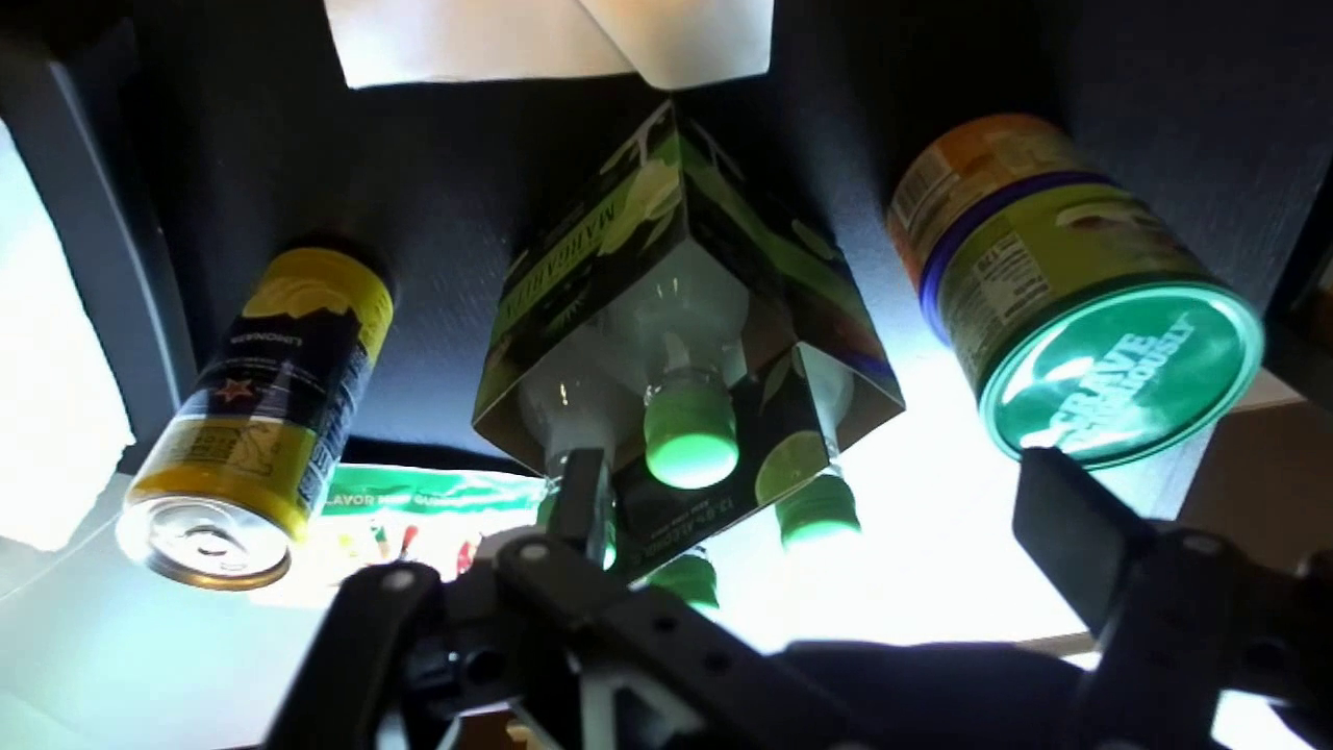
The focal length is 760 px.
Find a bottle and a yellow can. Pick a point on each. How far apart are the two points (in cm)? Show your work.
Bottle: pixel (678, 314), depth ~ 24.4 cm
Yellow can: pixel (229, 488), depth ~ 24.5 cm
Offset in the image plane ~ 15.4 cm
Depth offset = 24.5 - 24.4 = 0.1 cm
Straight-line distance = sqrt(offset in the image plane**2 + depth offset**2) = sqrt(15.4**2 + 0.1**2) = 15.4 cm
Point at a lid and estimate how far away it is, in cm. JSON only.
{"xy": [1136, 368], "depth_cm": 24.7}
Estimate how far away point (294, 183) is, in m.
0.322
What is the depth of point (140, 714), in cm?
61.9
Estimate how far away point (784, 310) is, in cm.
24.8
